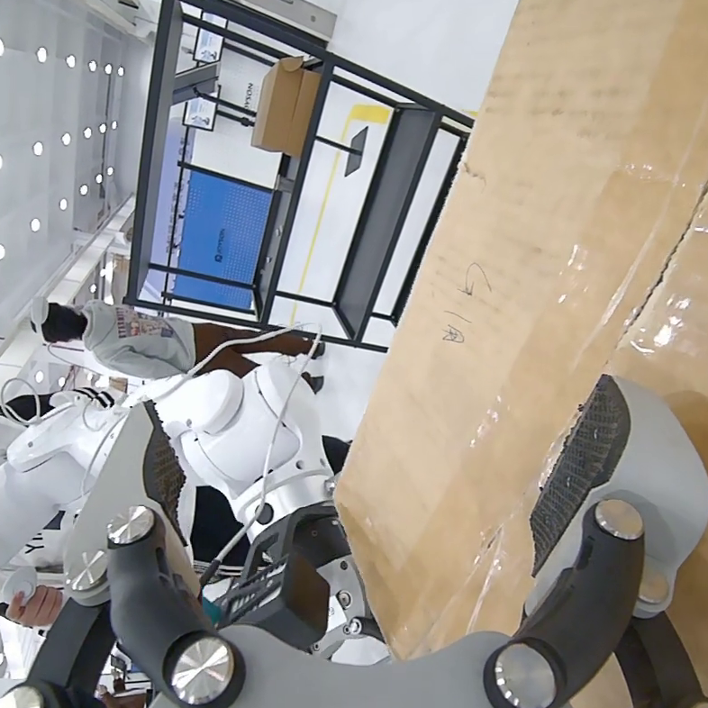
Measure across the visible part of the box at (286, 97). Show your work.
True span: about 22.9 cm
Endpoints: (273, 151), (297, 58)
Span in pixels = sqrt((297 - 273)^2 + (151 - 58)^2) = 96 px
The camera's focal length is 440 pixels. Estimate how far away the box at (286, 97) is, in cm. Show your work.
Depth = focal length * true span / span in pixels = 440 * 22.9 / 96 = 105.0 cm
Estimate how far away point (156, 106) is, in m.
1.008
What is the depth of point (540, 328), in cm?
14.1
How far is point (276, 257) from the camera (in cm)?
127.8
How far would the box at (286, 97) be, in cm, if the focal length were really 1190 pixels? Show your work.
Depth = focal length * true span / span in pixels = 1190 * 22.9 / 96 = 283.9 cm
